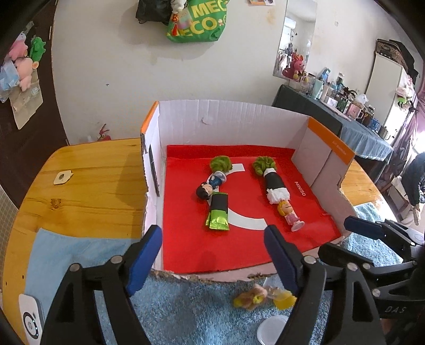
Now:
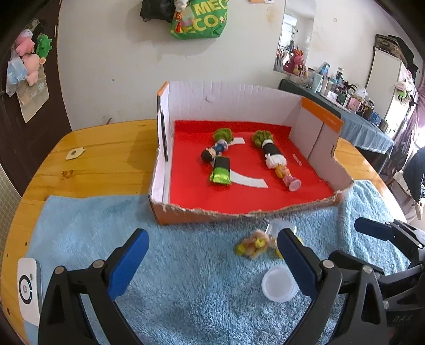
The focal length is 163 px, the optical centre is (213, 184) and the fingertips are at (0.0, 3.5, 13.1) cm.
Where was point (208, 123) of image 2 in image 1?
[204, 148]
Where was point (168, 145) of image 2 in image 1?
[159, 180]
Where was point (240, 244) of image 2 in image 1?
[238, 298]
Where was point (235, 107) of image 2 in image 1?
[235, 129]
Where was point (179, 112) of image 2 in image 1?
[171, 136]
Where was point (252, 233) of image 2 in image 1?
[249, 285]
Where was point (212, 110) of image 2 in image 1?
[209, 132]
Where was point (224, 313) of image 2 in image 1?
out of view
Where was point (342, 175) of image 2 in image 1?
[348, 211]
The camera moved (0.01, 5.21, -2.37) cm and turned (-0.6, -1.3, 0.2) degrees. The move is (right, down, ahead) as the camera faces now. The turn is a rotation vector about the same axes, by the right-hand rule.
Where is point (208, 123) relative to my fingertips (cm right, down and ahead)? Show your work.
Match in image 1: (204, 148)
Lens distortion: too large to triangulate
Depth ~ 30.0 cm
Right of the camera ~ -0.9 cm
Down from the camera ~ -11.6 cm
From the fingertips = (right, down, depth) - fingertips = (-0.9, -11.6, 30.0) - (0.0, 3.5, 13.1) = (-0.9, -15.1, 16.9) cm
Would closing now pinch that exact spot? no
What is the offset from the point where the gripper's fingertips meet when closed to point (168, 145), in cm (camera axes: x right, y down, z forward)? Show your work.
Match in image 1: (159, 180)
Lens distortion: small
With the camera's turn undone = (159, 180) rotated by (0.6, 1.3, -0.2) degrees = (163, 179)
Disparity in y = 179 - 145 = 34 px
Pixels from centre = 179 - 184 = -5 px
Depth = (focal length * move down - pixels from centre * move ahead) / disparity = (163 * 5.21 - (-5) * (-2.37)) / 34 = (849.23 - 11.85) / 34 = 837.38 / 34 = 24.6 cm
Right of the camera ~ -7.0 cm
Down from the camera ~ -6.0 cm
From the fingertips = (right, down, depth) - fingertips = (-7.0, -6.0, 24.6) - (0.0, 3.5, 13.1) = (-7.0, -9.5, 11.5) cm
Would closing now pinch that exact spot? no
